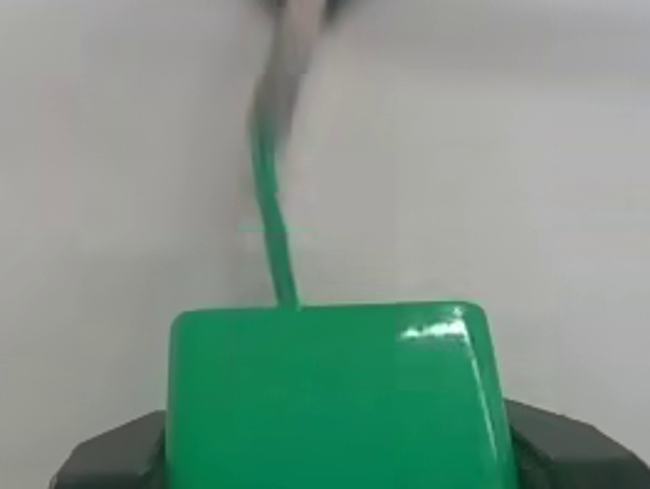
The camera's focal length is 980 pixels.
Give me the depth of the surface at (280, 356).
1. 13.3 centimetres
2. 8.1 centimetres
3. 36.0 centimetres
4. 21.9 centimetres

2

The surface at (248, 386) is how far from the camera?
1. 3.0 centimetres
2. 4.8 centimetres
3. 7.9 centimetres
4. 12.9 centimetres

3

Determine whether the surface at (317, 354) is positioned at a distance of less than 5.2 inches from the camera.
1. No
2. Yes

2

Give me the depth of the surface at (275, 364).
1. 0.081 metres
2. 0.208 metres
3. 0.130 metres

1

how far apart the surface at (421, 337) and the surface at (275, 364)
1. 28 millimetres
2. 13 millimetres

2

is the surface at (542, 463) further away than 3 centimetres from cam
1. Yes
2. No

1

